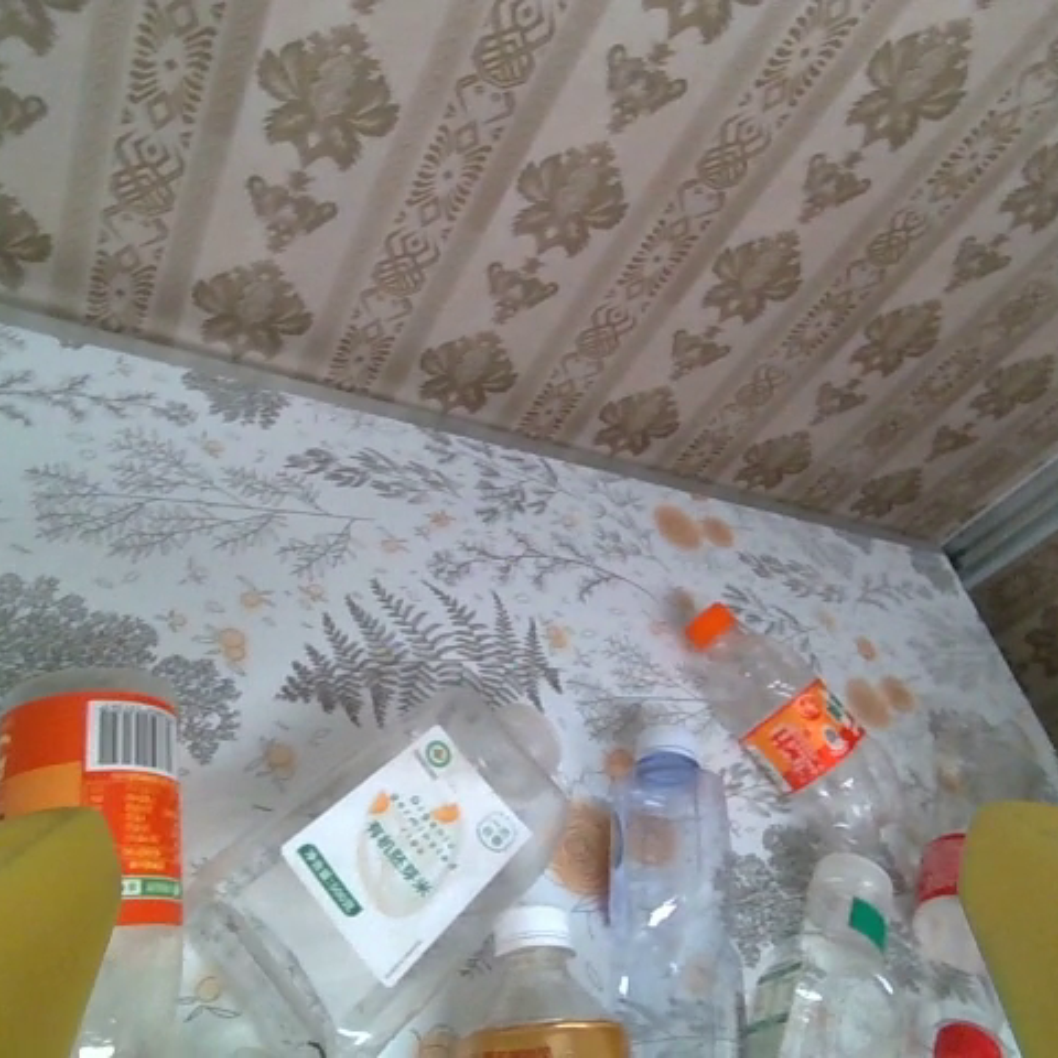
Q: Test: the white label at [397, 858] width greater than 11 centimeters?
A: No
